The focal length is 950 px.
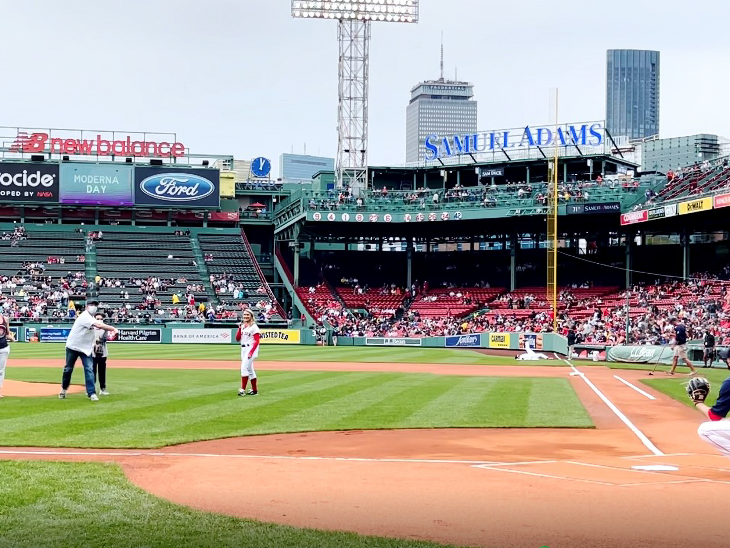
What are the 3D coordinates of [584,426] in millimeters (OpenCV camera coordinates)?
(3582, 2492, 15768)

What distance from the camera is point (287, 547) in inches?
267

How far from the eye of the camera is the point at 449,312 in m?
64.0

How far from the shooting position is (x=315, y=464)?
11135mm

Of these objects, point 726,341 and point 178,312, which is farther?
point 178,312

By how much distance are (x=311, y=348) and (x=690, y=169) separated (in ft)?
89.6

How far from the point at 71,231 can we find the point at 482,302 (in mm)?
32284

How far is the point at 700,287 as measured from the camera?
178ft

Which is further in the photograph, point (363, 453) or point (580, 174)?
point (580, 174)

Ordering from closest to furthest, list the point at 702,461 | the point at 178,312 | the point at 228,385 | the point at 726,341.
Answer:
the point at 702,461 → the point at 228,385 → the point at 726,341 → the point at 178,312

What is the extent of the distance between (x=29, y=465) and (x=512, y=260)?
188 feet

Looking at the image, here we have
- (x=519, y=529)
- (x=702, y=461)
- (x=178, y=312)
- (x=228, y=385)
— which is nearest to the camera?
(x=519, y=529)

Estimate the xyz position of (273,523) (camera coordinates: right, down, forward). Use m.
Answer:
(-0.74, 2.03, 7.65)

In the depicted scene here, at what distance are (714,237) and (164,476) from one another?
5534 centimetres

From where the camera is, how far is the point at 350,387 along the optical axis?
76.4ft

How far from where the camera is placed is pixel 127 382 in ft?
75.0

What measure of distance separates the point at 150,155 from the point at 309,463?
216 ft

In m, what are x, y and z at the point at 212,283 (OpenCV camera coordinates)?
(-11.01, 0.70, 67.90)

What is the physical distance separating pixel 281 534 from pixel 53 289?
6010 cm

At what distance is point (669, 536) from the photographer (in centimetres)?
756

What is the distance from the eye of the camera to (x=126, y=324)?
5719 centimetres

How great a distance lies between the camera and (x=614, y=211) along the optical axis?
5935 centimetres
